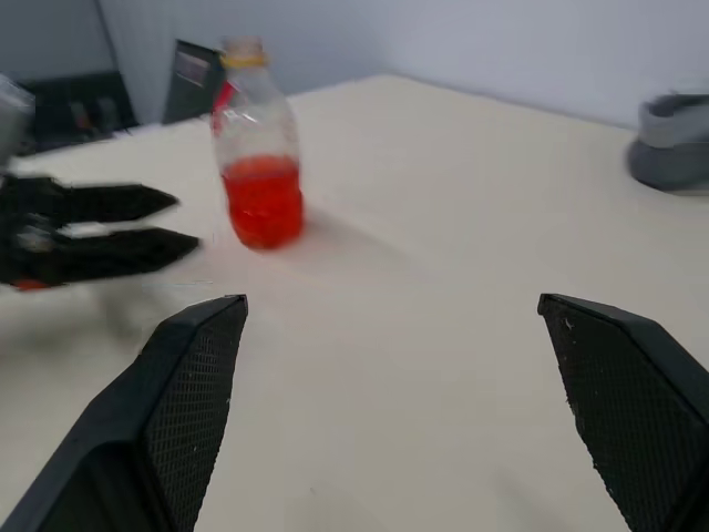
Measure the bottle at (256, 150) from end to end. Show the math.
Real size ≈ 15.8 cm
Opposite edges: (241, 39), (271, 248)
Size in the image = √((271 − 241)² + (248 − 39)²) = 211 px
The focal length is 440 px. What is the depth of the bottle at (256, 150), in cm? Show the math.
Depth = focal length × real size ÷ size in the image = 440 × 15.8 ÷ 211 = 32.9 cm
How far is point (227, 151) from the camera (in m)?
0.31
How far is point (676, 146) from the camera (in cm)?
39.5
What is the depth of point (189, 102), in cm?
90.6
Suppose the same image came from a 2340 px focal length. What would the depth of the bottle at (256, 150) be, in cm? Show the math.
Depth = focal length × real size ÷ size in the image = 2340 × 15.8 ÷ 211 = 175.2 cm
